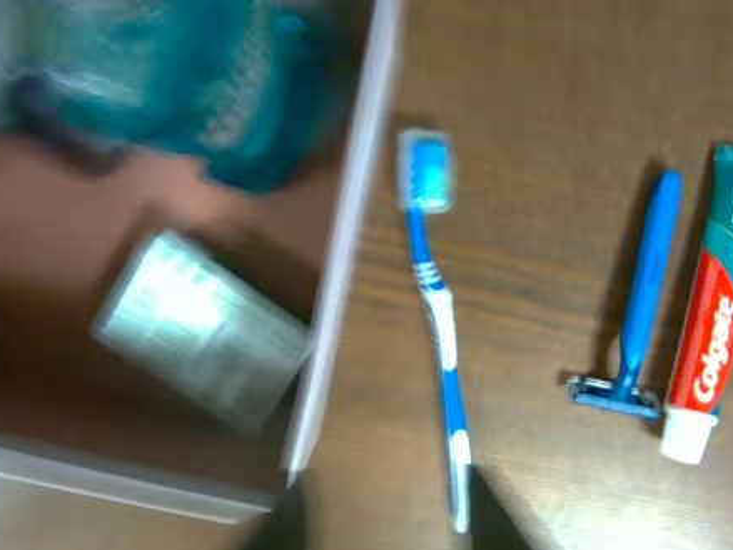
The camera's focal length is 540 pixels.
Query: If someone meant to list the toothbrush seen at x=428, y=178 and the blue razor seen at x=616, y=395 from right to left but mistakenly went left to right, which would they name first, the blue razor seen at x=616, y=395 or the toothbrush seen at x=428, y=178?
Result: the toothbrush
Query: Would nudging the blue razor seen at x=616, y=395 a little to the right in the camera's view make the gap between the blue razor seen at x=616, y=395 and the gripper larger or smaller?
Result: larger
